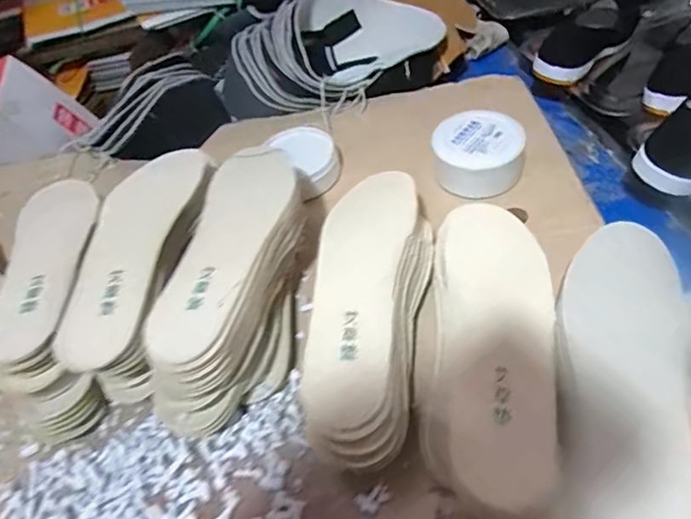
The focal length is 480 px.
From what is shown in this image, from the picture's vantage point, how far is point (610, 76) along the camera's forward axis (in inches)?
29.97

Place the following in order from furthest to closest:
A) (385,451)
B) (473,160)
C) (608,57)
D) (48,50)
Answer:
(48,50) > (608,57) > (473,160) > (385,451)

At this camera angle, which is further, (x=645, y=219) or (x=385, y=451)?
(x=645, y=219)

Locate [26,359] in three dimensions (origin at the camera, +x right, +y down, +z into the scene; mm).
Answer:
(-262, 82, 408)

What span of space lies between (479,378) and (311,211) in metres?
0.308

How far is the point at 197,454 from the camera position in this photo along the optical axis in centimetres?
42.0

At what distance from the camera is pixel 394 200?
468 millimetres

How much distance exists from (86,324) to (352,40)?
1.885ft

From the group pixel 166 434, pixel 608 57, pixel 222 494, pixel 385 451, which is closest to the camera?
pixel 385 451

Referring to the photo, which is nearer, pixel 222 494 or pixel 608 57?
pixel 222 494

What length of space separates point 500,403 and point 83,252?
384 mm

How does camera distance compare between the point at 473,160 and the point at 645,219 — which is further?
the point at 645,219

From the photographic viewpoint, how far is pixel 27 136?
762mm

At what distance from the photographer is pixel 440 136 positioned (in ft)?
1.785

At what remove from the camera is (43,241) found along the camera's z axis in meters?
0.503

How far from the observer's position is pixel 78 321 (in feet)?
1.329

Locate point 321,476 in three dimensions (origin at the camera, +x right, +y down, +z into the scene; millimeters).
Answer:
(-19, 175, 396)

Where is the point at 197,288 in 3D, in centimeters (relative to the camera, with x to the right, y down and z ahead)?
(-12.0, 2.3, 39.7)

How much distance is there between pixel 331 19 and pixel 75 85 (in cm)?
84.0

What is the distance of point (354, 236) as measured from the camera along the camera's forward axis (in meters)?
0.452

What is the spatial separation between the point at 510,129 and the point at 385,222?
204mm

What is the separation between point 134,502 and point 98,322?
0.149 m

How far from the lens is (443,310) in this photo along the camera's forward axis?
0.427m
